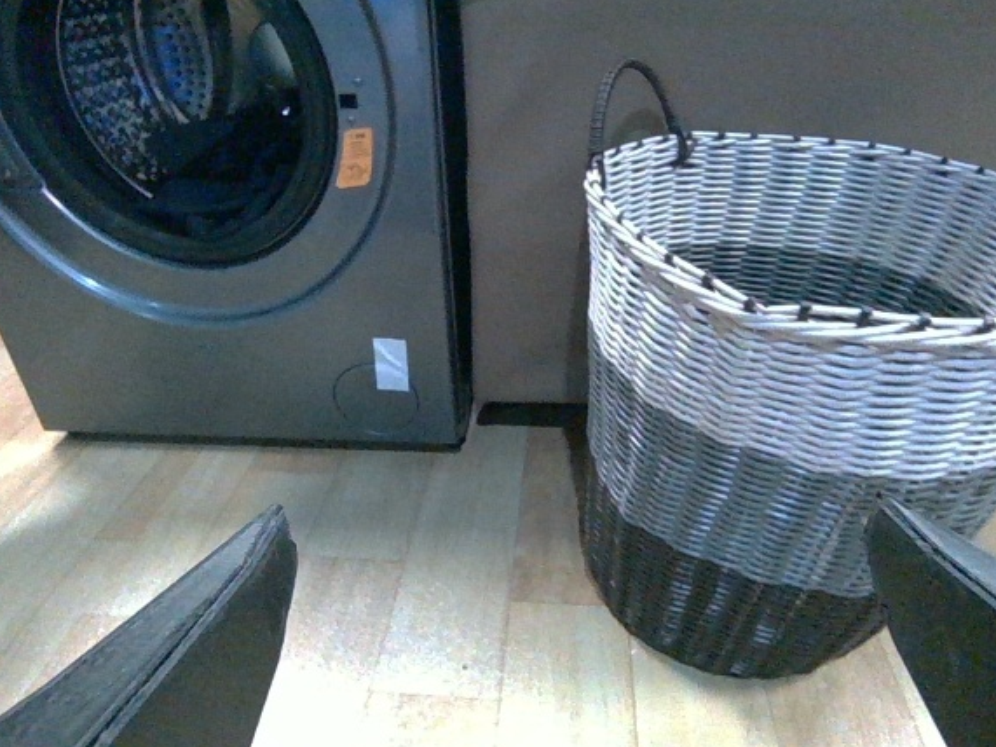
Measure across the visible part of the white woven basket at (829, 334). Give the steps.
Actual size: about 51.6 cm
Edge pixels: (820, 661), (825, 139)
Apparent size = sqrt((825 - 820)^2 + (661 - 139)^2) = 522 px
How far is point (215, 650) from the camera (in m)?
0.078
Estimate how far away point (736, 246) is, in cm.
78.6
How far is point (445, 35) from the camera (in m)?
0.696
